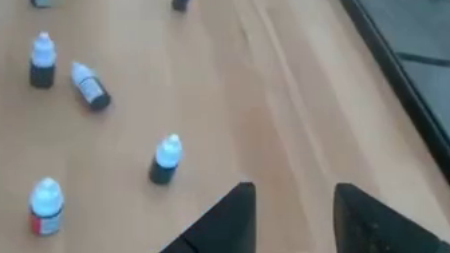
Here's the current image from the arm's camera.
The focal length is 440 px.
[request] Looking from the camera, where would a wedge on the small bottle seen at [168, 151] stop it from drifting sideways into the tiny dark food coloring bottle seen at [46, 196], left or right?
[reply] left
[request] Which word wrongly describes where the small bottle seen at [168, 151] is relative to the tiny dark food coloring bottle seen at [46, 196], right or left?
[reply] left
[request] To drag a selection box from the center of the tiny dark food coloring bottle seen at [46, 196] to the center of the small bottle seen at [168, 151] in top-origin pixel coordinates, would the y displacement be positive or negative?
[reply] negative
